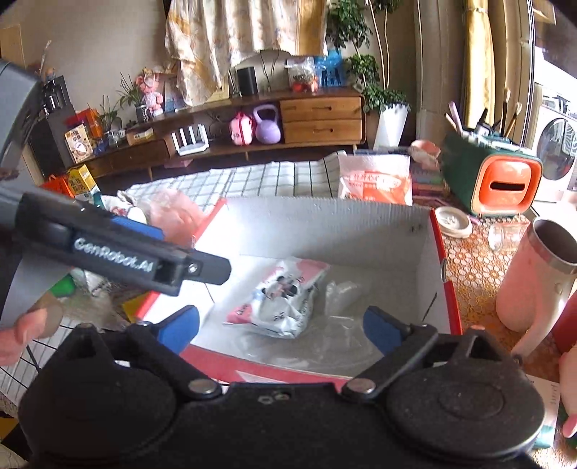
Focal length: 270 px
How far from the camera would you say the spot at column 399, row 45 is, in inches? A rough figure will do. 49 inches
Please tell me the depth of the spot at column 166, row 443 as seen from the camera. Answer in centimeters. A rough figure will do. 4 centimeters
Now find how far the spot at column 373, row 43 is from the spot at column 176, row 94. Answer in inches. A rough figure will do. 57 inches
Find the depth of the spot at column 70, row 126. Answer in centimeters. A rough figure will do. 170 centimeters
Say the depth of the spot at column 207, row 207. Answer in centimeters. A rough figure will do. 55 centimeters
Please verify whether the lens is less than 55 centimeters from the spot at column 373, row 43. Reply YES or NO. NO
